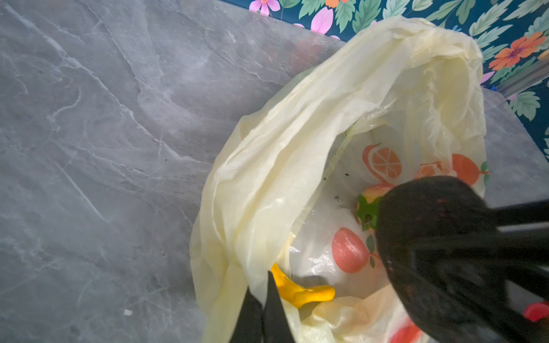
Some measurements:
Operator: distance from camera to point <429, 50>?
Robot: approximately 7.1 inches
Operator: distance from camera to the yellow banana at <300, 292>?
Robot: approximately 6.6 inches
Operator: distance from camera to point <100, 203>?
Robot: approximately 6.3 inches
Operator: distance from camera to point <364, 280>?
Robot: approximately 7.8 inches
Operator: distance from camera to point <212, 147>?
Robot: approximately 8.2 inches
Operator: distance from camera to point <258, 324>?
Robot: approximately 2.6 inches
